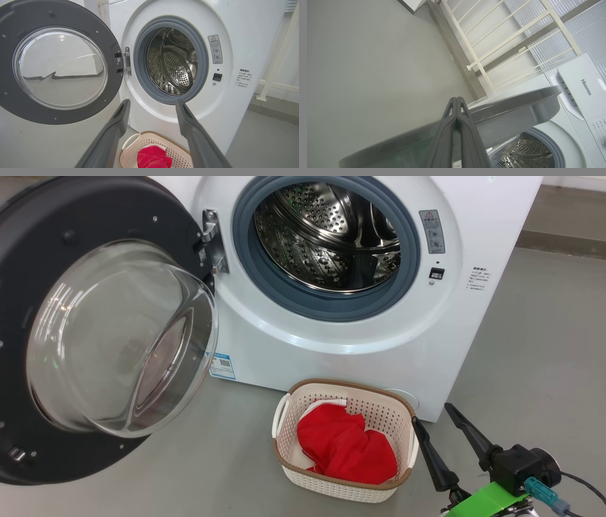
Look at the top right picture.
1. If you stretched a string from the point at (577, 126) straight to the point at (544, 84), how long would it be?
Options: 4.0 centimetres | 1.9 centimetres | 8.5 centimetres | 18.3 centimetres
18.3 centimetres
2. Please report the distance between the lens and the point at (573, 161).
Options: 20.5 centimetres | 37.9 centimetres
37.9 centimetres
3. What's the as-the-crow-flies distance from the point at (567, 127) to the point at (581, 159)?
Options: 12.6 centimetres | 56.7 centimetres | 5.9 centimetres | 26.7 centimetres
12.6 centimetres
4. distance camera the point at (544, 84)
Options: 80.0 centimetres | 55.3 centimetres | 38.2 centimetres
38.2 centimetres
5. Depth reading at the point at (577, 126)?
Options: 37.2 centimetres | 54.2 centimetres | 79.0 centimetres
37.2 centimetres
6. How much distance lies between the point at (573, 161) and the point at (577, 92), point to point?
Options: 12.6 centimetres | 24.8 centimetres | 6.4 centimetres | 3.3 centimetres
24.8 centimetres
